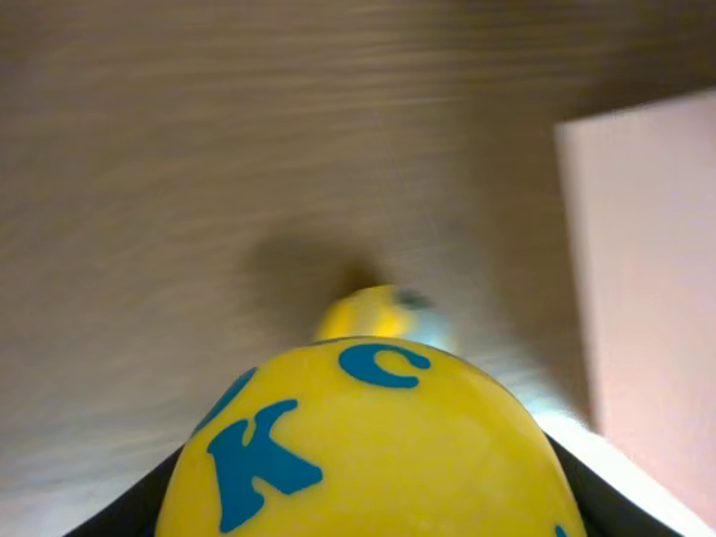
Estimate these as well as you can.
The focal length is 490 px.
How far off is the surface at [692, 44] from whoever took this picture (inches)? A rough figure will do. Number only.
10
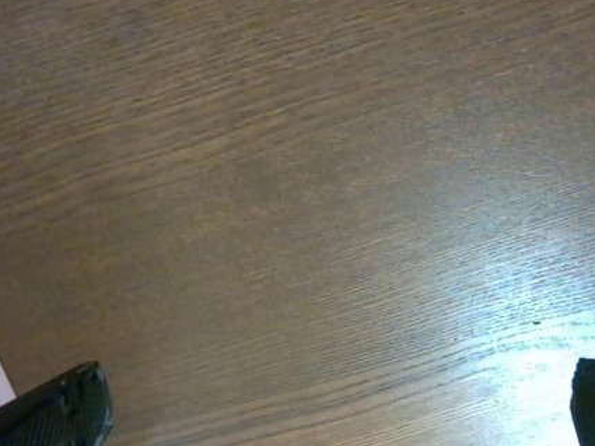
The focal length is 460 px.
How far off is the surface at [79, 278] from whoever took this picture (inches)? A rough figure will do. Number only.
10
